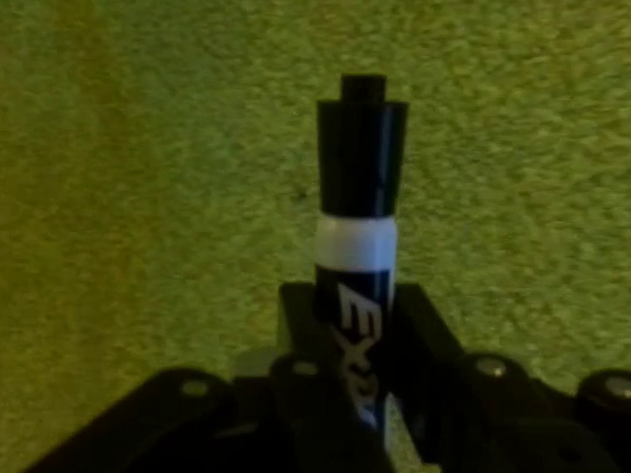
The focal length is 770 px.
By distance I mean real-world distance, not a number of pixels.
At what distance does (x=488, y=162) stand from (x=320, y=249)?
64mm

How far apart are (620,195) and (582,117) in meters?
0.021

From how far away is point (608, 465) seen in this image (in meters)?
0.102

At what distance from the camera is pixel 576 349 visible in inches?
8.21

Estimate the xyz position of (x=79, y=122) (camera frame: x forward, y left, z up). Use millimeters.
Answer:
(206, 65, 31)

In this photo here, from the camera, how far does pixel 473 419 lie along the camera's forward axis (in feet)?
0.398

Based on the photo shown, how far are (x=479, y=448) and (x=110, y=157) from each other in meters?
0.131

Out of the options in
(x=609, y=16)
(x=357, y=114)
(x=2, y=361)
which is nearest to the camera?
(x=357, y=114)

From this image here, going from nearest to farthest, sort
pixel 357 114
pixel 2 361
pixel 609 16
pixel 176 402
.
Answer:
pixel 176 402
pixel 357 114
pixel 609 16
pixel 2 361

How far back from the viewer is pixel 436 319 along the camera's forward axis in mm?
152

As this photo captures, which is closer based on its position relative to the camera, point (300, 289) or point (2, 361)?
point (300, 289)

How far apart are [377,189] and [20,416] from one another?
0.469 feet

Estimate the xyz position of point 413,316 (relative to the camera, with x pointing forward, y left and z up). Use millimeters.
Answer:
(155, -19, -16)

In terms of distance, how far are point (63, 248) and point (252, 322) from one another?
0.191ft

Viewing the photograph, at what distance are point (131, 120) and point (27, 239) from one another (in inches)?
1.87

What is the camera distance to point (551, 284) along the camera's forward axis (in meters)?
0.206

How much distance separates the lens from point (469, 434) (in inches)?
4.87

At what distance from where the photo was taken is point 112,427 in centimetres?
10.7

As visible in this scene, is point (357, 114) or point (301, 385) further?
point (357, 114)

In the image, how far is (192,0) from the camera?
19.7cm

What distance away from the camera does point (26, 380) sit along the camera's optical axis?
225 mm

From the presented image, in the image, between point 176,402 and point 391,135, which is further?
point 391,135

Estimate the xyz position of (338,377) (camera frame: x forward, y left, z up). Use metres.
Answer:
(0.127, -0.003, -0.023)
